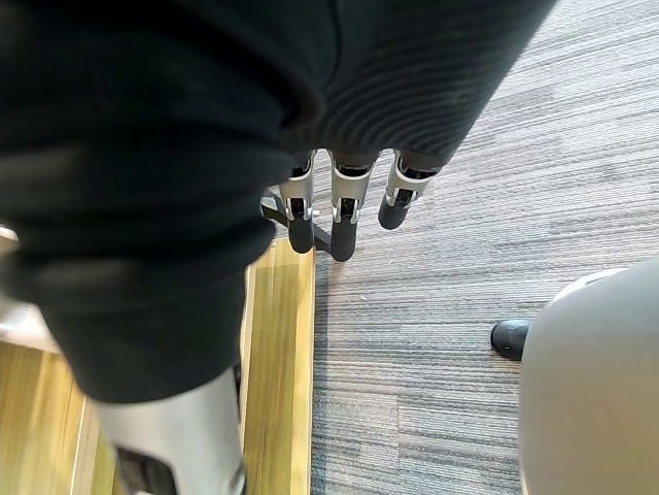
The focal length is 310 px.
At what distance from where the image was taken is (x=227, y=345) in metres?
0.063

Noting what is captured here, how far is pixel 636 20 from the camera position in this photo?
487 millimetres

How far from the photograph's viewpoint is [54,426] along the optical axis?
25.0 cm

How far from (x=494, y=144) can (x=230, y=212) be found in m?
0.630

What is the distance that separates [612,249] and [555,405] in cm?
45.6

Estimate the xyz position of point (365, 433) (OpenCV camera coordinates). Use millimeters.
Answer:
(77, 311, 557)

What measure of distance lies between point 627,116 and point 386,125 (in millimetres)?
641

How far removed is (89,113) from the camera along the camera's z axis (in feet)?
0.116

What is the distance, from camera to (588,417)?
0.123 meters

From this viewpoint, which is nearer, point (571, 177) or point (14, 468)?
point (14, 468)

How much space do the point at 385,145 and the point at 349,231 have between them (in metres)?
0.108

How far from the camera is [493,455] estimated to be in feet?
1.520

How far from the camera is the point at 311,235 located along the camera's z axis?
0.163 meters

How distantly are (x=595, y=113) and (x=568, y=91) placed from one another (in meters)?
0.060

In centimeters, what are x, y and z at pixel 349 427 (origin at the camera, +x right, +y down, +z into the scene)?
(5.1, 30.8, 57.1)

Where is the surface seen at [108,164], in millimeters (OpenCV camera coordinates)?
(-26, -12, 38)

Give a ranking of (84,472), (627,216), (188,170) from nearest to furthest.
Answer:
(188,170) < (84,472) < (627,216)

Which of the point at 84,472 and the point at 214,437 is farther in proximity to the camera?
the point at 84,472

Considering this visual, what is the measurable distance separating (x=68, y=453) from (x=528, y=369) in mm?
322

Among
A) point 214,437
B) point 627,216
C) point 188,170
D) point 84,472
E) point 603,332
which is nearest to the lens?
point 188,170

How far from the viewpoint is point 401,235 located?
599 millimetres

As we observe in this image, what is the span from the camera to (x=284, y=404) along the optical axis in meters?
0.524

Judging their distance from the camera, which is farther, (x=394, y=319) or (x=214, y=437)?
(x=394, y=319)
